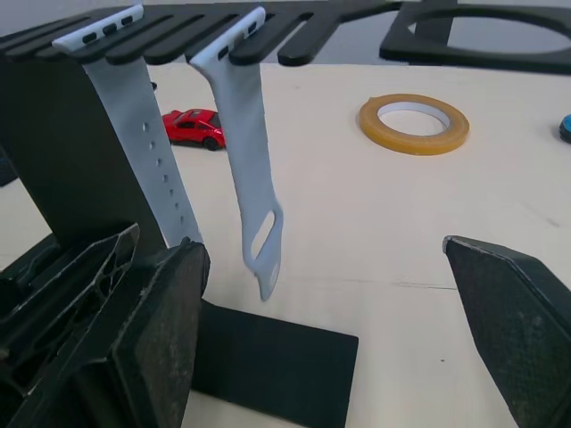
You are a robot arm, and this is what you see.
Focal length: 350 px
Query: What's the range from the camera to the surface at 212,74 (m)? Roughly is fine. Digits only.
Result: 0.08
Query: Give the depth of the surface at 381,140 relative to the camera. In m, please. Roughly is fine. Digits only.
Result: 0.36
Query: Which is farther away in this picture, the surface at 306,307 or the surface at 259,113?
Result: surface at 306,307
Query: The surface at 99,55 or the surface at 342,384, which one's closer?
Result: surface at 99,55
